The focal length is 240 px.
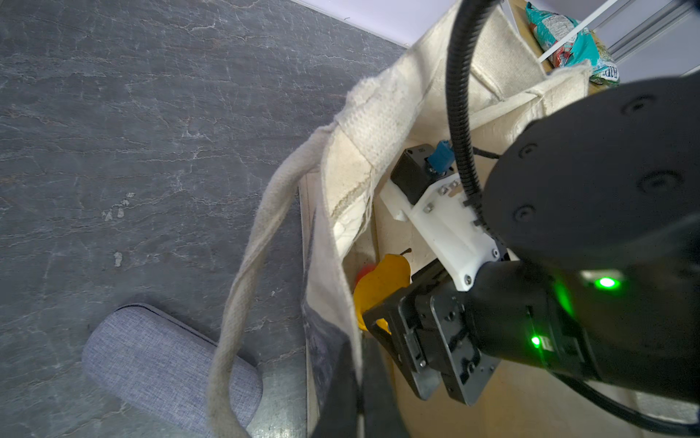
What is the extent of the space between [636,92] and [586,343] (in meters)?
0.086

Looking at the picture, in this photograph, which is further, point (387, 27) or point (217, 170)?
point (387, 27)

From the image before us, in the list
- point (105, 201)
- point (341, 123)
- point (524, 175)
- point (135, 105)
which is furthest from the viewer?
point (135, 105)

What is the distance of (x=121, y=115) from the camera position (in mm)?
300

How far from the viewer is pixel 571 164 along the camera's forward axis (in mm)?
70

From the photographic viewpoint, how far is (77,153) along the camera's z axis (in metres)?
0.271

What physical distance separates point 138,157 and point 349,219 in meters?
0.320

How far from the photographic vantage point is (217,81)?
1.192 ft

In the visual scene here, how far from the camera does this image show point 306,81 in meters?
0.429

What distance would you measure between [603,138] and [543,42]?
1.811 feet

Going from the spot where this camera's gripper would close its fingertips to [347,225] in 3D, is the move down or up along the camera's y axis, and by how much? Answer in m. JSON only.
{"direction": "up", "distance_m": 0.047}

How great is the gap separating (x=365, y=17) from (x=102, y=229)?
0.582 metres

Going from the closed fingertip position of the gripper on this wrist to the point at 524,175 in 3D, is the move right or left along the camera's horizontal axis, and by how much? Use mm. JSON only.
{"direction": "right", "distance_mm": 56}

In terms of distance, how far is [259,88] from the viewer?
38.7 centimetres

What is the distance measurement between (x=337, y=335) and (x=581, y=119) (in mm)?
100

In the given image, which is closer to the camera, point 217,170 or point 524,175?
point 524,175

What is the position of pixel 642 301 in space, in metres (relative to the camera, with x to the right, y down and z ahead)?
(0.078, 0.022, 0.066)

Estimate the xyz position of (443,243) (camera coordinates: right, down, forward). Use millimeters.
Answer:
(52, 15, 144)

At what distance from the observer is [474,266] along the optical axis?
0.479ft

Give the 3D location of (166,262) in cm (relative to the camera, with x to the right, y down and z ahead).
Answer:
(-20.8, 4.9, 27.1)

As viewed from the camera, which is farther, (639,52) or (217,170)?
(639,52)

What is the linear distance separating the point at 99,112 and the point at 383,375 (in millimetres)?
413

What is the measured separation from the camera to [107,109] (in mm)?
296

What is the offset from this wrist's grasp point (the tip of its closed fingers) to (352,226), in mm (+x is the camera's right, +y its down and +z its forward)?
(0, -46, 22)

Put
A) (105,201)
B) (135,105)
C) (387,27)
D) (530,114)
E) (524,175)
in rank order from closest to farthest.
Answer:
(524,175) < (530,114) < (105,201) < (135,105) < (387,27)

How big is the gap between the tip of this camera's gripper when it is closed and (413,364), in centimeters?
7.1

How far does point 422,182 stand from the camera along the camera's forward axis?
0.515 ft
